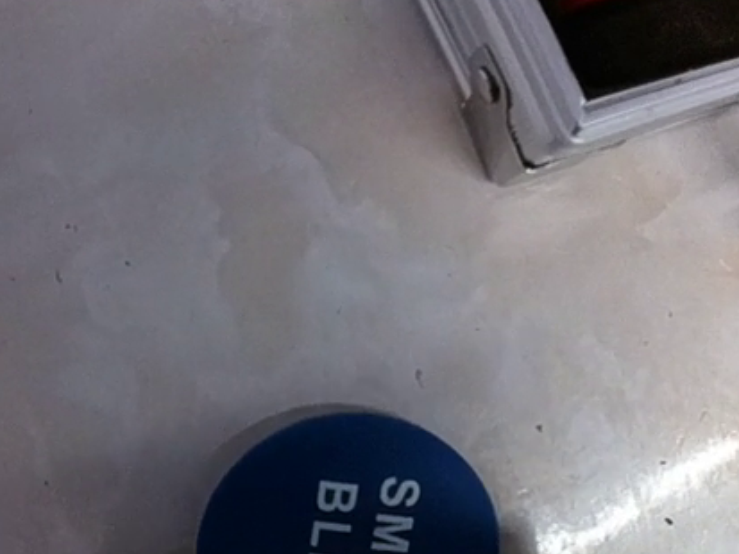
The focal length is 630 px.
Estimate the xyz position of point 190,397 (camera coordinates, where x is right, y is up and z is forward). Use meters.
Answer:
(-0.028, -0.019, 0.096)

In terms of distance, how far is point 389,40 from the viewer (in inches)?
4.01

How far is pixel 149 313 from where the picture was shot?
9.6cm

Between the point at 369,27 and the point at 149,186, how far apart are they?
45 mm

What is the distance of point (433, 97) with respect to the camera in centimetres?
10.2

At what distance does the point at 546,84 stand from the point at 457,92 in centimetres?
3.3

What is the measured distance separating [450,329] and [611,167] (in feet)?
0.13

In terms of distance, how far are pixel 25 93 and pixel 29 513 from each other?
0.07 m

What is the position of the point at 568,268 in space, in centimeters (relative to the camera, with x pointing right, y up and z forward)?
(3.3, 0.1, 10.3)

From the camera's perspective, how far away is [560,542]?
0.10 meters

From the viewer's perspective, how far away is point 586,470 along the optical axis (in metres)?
0.10

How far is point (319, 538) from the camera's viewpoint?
9.3 centimetres

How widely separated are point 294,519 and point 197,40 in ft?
0.26

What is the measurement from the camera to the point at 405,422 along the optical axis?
97 millimetres

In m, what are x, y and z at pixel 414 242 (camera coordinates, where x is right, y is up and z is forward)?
(0.007, 0.006, 0.100)

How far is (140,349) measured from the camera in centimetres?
9.5

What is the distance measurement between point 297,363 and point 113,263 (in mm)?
34

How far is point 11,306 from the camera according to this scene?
0.09 metres
